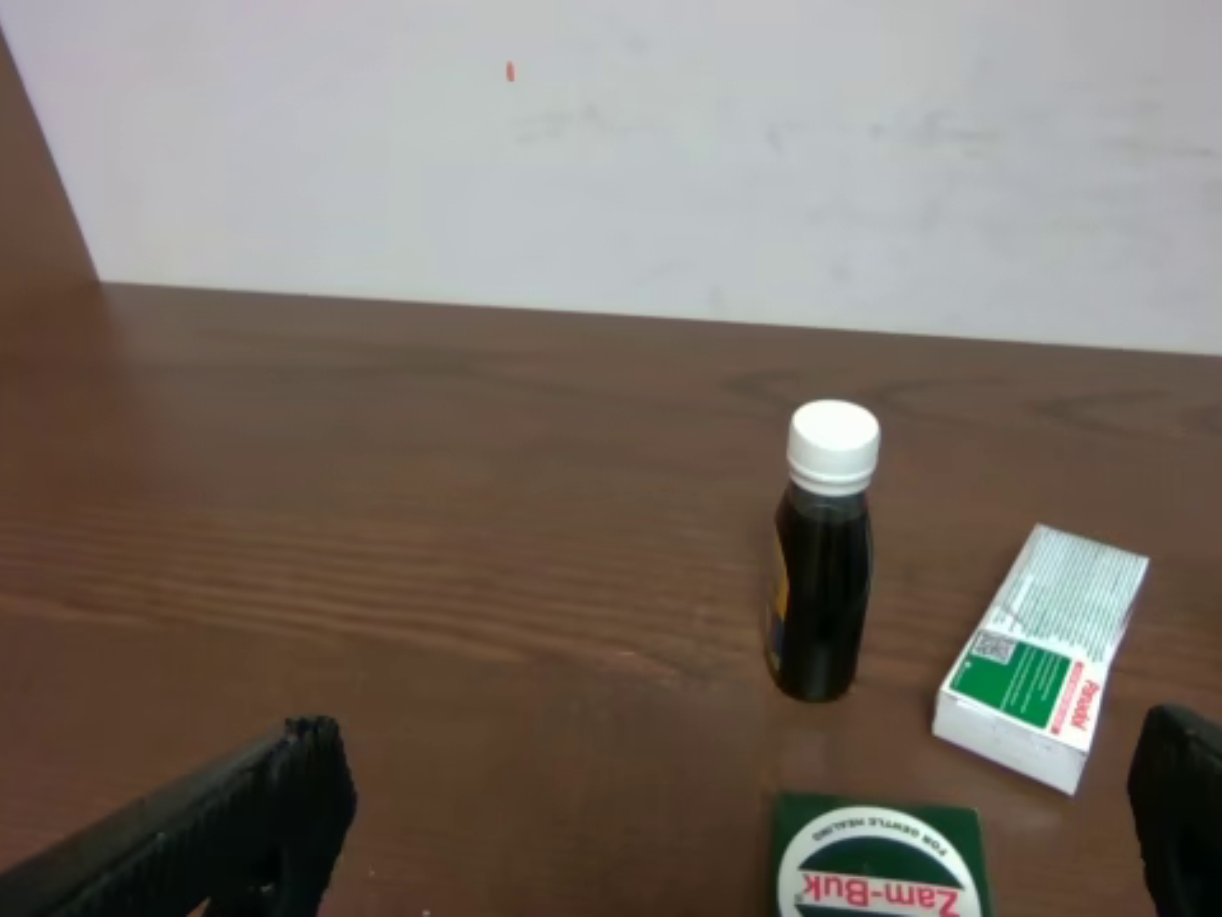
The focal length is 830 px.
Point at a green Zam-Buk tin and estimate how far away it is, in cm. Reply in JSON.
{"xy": [877, 864], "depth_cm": 23.3}
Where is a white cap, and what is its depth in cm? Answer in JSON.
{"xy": [833, 449], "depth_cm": 26.2}
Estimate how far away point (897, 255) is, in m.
0.579
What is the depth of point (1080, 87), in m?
0.509
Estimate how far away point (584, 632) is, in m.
0.343
